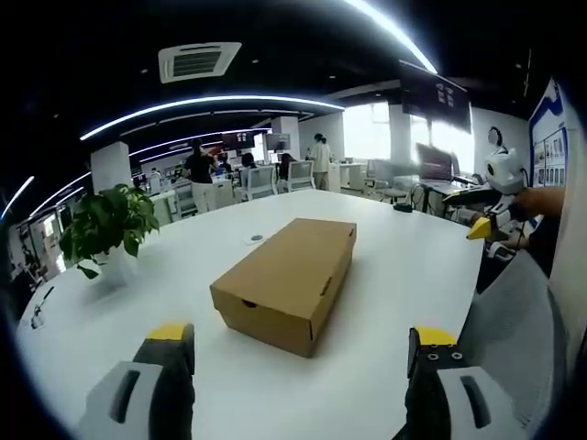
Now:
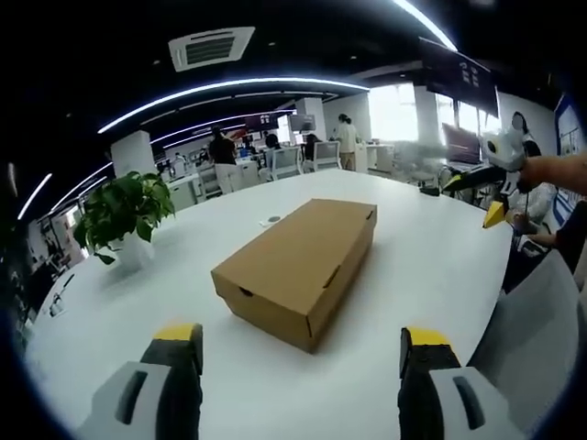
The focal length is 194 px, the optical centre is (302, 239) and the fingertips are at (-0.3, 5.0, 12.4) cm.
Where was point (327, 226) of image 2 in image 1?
[315, 244]
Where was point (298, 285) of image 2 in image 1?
[298, 294]
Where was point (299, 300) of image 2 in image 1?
[301, 307]
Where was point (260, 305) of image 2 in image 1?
[261, 316]
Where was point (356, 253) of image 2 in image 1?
[342, 266]
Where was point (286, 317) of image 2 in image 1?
[288, 324]
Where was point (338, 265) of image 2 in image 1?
[330, 276]
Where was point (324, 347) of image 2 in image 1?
[320, 351]
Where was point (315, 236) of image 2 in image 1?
[305, 253]
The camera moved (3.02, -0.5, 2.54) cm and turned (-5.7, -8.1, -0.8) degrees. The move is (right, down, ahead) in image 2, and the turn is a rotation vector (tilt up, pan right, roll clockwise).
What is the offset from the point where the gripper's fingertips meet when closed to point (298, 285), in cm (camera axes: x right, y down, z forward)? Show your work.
Same point in image 1: (298, 294)
Lens distortion: small
Corrected for the turn = (298, 294) rotated by (5.7, 8.1, 0.8) degrees = (325, 274)
Parallax in x = 325 − 298 = 27 px
Pixels from centre = 325 − 302 = 23 px
Depth = (focal length × move right − pixels from centre × move ahead) / parallax = (194 × 3.02 − 23 × 2.54) / 27 = (585.88 − 58.42) / 27 = 527.46 / 27 = 19.5 cm
Right of the camera = (x − centre x) × depth / focal length = (298 − 302) × 19.5 / 194 = -0.4 cm
Down from the camera = (y − centre y) × depth / focal length = (285 − 239) × 19.5 / 194 = 4.6 cm
From the fingertips = (right, down, depth) − fingertips = (-0.4, 4.6, 19.5) − (-0.3, 5.0, 12.4) = (-0.1, -0.4, 7.1) cm
Between the fingers? no
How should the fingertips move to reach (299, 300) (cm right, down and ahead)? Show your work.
Same point in image 1: (301, 307)
Lens distortion: small
Corrected for the turn = (301, 307) rotated by (5.7, 8.1, 0.8) degrees = (327, 287)
Parallax in x = 327 − 299 = 28 px
Pixels from centre = 327 − 302 = 25 px
Depth = (focal length × move right − pixels from centre × move ahead) / parallax = (194 × 3.02 − 25 × 2.54) / 28 = (585.88 − 63.5) / 28 = 522.38 / 28 = 18.7 cm
Right of the camera ≈ -0.3 cm
Down from the camera ≈ 6.1 cm
From the fingertips = (right, down, depth) − fingertips = (-0.3, 6.1, 18.7) − (-0.3, 5.0, 12.4) = (0.0, 1.1, 6.3) cm
Between the fingers? no
